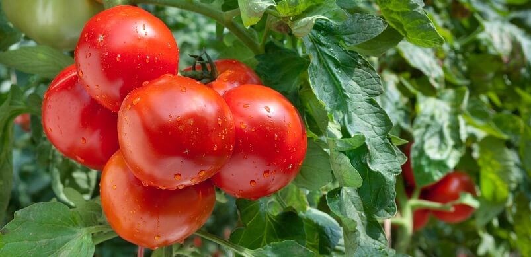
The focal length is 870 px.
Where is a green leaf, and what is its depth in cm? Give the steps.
Position in the image: (352, 99)
Endpoints: (314, 28), (393, 205)
Apparent size = sqrt((393 - 314)^2 + (205 - 28)^2) = 194 px
Real size: about 13.2 cm
Distance = focal length * real size / apparent size = 870 * 13.2 / 194 = 59.2 cm
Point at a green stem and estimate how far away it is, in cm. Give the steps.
Position in the image: (405, 219)
Endpoints: (401, 177), (405, 252)
Apparent size = sqrt((405 - 401)^2 + (252 - 177)^2) = 75 px
Real size: about 8.7 cm
Distance = focal length * real size / apparent size = 870 * 8.7 / 75 = 100.9 cm
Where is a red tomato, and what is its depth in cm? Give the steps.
Position in the image: (174, 132)
Endpoints: (119, 121), (233, 143)
Apparent size = sqrt((233 - 119)^2 + (143 - 121)^2) = 116 px
Real size: about 7.1 cm
Distance = focal length * real size / apparent size = 870 * 7.1 / 116 = 53.2 cm
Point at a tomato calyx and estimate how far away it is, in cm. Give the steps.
Position in the image: (204, 69)
Endpoints: (181, 71), (217, 71)
Apparent size = 217 - 181 = 36 px
Real size: about 2.5 cm
Distance = focal length * real size / apparent size = 870 * 2.5 / 36 = 60.4 cm
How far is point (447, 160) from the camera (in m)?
0.934
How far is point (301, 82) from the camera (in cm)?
65.6
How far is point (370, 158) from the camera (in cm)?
58.6
